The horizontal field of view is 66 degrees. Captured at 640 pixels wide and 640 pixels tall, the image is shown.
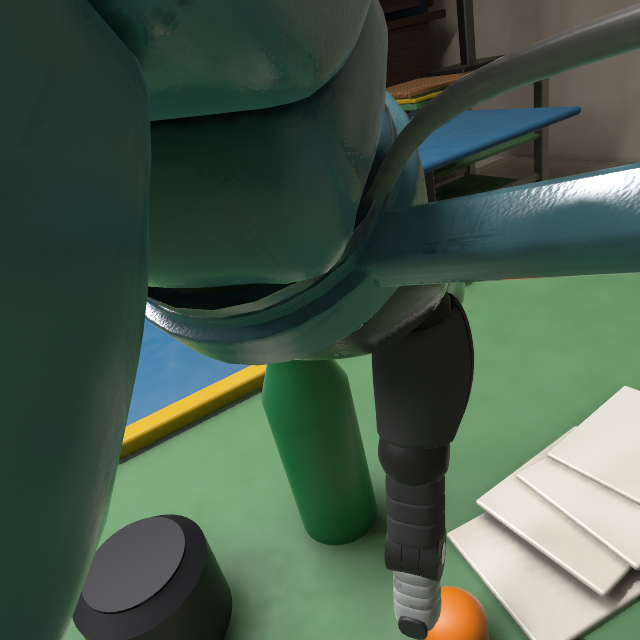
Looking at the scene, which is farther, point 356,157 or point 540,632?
point 540,632

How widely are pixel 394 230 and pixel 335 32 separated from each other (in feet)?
0.127

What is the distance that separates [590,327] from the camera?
1.620 feet

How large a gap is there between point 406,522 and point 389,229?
0.107 metres

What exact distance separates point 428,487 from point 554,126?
176.36 inches

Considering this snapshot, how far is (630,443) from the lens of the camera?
1.130ft

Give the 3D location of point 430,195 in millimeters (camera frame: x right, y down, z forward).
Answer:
(461, -519, 2055)

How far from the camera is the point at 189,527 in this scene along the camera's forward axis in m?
0.306

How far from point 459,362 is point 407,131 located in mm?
88

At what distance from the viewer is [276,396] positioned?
0.948 feet

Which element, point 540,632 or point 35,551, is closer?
point 35,551

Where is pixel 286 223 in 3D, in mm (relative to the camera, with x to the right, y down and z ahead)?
(-4, -12, 59)

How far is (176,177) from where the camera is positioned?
6.0 cm

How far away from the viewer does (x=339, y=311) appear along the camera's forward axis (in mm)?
84

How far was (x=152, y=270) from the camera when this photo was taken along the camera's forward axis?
0.073 m

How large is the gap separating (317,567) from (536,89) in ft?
10.016

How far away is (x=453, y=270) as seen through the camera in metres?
0.071

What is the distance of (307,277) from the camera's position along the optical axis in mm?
68

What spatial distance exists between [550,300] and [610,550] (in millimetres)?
326

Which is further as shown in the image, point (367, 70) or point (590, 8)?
point (590, 8)

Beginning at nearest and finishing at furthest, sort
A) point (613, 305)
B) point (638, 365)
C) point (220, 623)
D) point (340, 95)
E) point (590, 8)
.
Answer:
point (340, 95)
point (220, 623)
point (638, 365)
point (613, 305)
point (590, 8)

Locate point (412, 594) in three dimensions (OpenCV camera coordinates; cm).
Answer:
(3.0, 8.8, 15.8)

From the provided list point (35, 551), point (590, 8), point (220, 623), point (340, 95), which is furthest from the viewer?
point (590, 8)
